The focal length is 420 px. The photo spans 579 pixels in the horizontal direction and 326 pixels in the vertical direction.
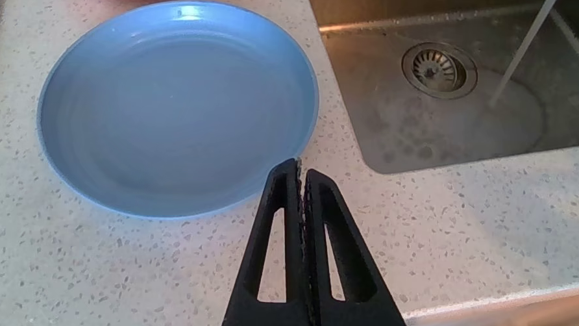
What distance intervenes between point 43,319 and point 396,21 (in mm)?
657

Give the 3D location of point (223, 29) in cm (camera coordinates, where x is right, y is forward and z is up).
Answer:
(-5.4, 35.1, 10.9)

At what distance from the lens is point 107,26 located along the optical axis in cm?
33.4

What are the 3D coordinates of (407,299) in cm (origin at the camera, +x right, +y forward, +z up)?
(7.4, 26.5, -8.5)

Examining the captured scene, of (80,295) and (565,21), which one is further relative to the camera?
(565,21)

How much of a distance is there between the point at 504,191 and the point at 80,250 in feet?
0.96

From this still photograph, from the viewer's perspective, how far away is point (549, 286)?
27.8cm

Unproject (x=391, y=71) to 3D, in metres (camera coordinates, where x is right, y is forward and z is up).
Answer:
(0.153, 0.666, 0.138)

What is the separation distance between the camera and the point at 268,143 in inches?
12.01

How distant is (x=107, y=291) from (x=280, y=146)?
148mm

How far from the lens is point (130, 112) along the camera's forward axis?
31.1cm

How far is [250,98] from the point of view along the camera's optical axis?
327 mm

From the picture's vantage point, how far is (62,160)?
0.26 metres

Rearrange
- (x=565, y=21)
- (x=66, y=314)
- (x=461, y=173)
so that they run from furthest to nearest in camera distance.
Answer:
(x=565, y=21) → (x=461, y=173) → (x=66, y=314)

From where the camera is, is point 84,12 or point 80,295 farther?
point 84,12

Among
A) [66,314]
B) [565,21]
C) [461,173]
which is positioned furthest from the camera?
[565,21]

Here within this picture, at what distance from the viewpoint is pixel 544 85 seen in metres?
0.67

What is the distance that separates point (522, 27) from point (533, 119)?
7.53 inches

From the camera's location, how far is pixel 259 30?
34.2 centimetres

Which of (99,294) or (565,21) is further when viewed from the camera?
(565,21)

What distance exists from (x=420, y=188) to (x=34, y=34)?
334mm

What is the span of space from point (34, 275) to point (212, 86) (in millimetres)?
183

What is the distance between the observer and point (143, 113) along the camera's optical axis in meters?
0.31
